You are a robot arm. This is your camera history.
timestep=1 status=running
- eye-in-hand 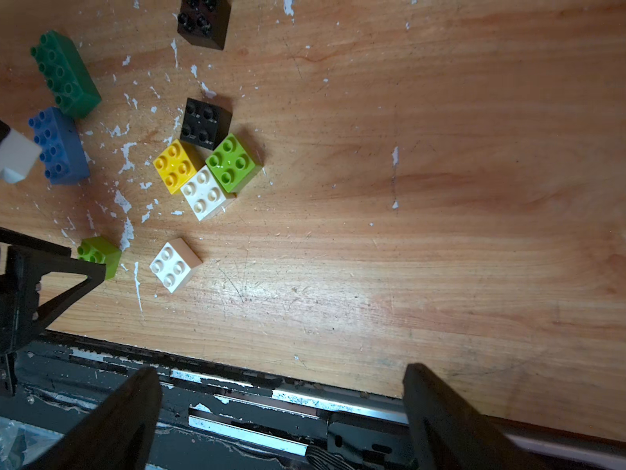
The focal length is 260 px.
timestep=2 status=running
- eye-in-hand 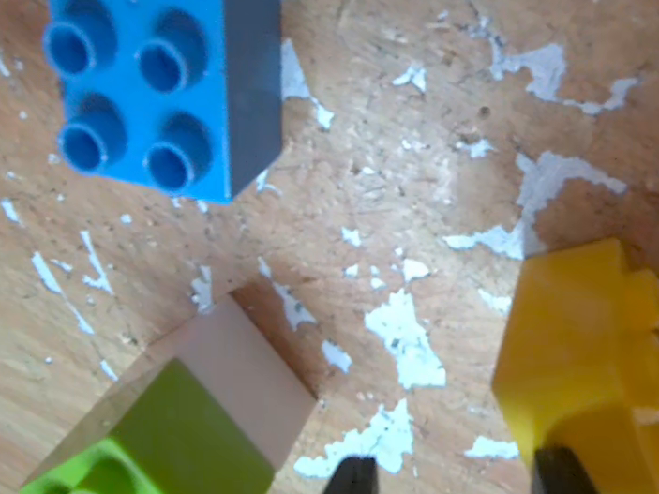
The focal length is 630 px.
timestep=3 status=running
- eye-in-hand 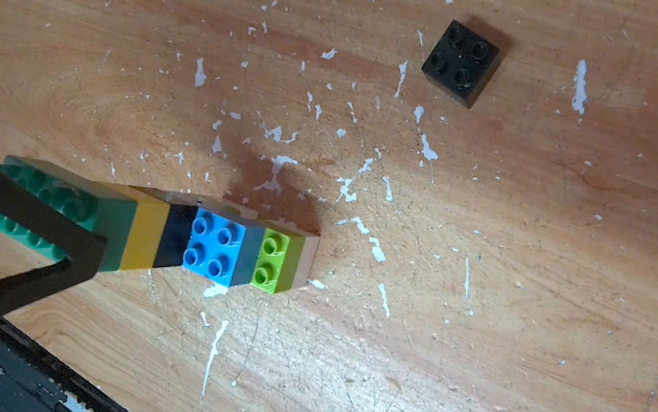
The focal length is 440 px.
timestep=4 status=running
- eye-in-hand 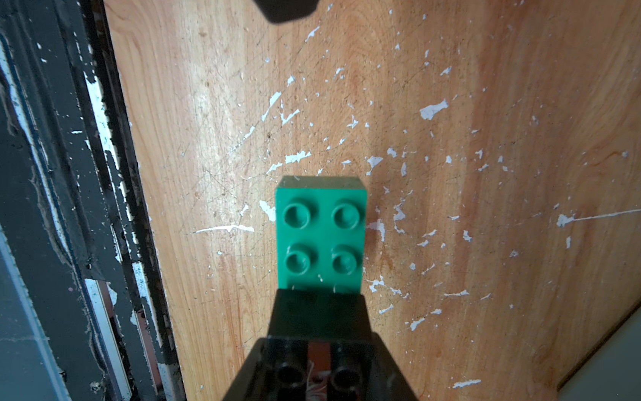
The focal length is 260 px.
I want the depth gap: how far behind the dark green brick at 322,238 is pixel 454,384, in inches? Estimated 6.7 inches.
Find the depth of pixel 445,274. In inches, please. Depth: 8.9 inches.
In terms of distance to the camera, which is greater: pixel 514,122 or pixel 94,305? My answer is pixel 94,305.
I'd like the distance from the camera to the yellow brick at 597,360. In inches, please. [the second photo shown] Depth: 3.4 inches.
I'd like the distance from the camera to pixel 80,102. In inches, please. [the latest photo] It's roughly 7.6 inches from the lens.
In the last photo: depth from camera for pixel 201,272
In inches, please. The depth is 9.0 inches.
